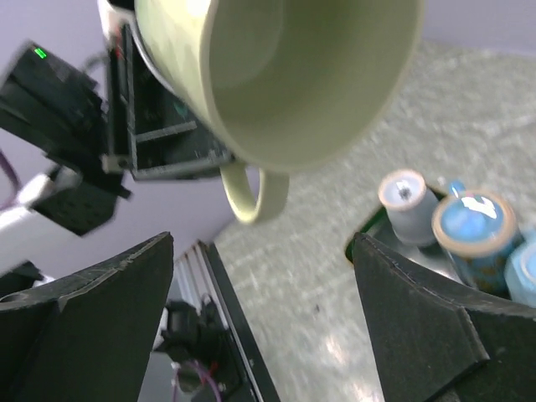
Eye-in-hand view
Using camera axes x right, y up, z backward, what displacement in centimeters would take the gripper's fingertips to the mug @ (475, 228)? Answer: 22.9, -1.4, -21.5
from the fingertips to the handle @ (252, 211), what's the x, y, z offset in centimeters? axes are x right, y up, z backward. Answer: -0.5, 1.3, -0.7
